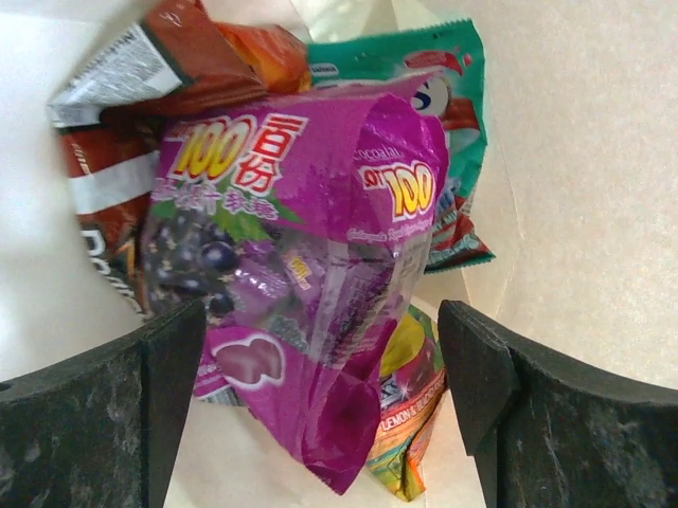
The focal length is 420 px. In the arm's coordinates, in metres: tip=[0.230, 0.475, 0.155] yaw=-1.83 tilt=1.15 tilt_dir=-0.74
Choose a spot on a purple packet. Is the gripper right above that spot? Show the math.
Purple packet: at (306, 242)
Going straight down, the gripper lands at: (308, 306)
Error right in the image ≈ -0.006 m
Error up in the image ≈ 0.022 m
Image right, in the arm's axes = (cos(yaw), sin(yaw)) = (cos(-1.83), sin(-1.83)) = (-0.256, -0.967)
Image up, in the arm's axes = (-sin(yaw), cos(yaw)) = (0.967, -0.256)
Move = error right × image right + error up × image up = -0.006 × (-0.256, -0.967) + 0.022 × (0.967, -0.256) = (0.023, 0.000) m
New position = tip + move = (0.230, 0.475) + (0.023, 0.000) = (0.253, 0.475) m
Distance to move = √(0.023² + 0.000²) = 0.023 m
Lined up (within 0.02 m)? 0.023 ≥ 0.02, so no
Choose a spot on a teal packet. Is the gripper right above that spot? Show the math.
Teal packet: at (450, 95)
Going straight down, the gripper lands at: (308, 306)
Error right in the image ≈ 0.116 m
Error up in the image ≈ 0.119 m
Image right, in the arm's axes = (cos(yaw), sin(yaw)) = (cos(-1.83), sin(-1.83)) = (-0.256, -0.967)
Image up, in the arm's axes = (-sin(yaw), cos(yaw)) = (0.967, -0.256)
Move = error right × image right + error up × image up = 0.116 × (-0.256, -0.967) + 0.119 × (0.967, -0.256) = (0.085, -0.143) m
New position = tip + move = (0.230, 0.475) + (0.085, -0.143) = (0.315, 0.332) m
Distance to move = √(0.085² + (-0.143)²) = 0.166 m
Lined up (within 0.02 m)? 0.166 ≥ 0.02, so no
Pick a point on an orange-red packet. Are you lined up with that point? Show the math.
Orange-red packet: at (201, 53)
Going straight down, the gripper lands at: (308, 306)
Error right in the image ≈ -0.030 m
Error up in the image ≈ 0.094 m
Image right, in the arm's axes = (cos(yaw), sin(yaw)) = (cos(-1.83), sin(-1.83)) = (-0.256, -0.967)
Image up, in the arm's axes = (-sin(yaw), cos(yaw)) = (0.967, -0.256)
Move = error right × image right + error up × image up = -0.030 × (-0.256, -0.967) + 0.094 × (0.967, -0.256) = (0.099, 0.005) m
New position = tip + move = (0.230, 0.475) + (0.099, 0.005) = (0.329, 0.480) m
Distance to move = √(0.099² + 0.005²) = 0.099 m
Lined up (within 0.02 m)? 0.099 ≥ 0.02, so no
